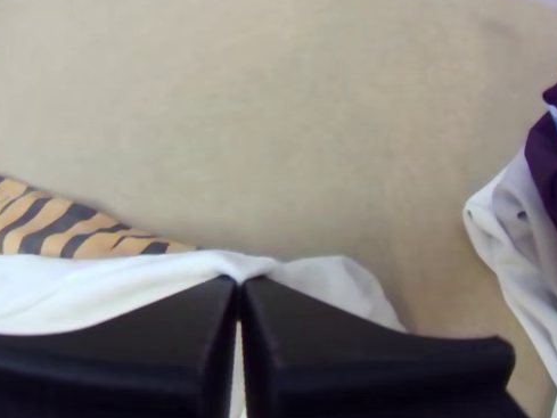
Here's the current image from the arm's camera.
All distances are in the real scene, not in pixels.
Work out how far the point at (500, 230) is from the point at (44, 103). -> 0.309 m.
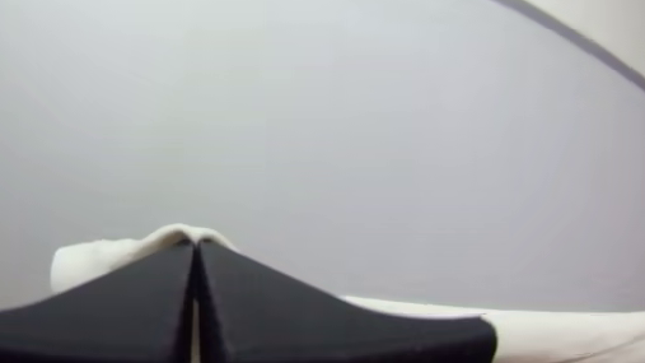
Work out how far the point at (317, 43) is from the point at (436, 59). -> 0.214 m.
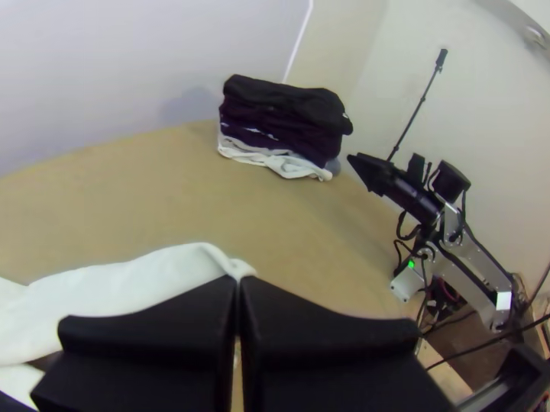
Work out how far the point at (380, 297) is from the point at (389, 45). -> 1.811 m.
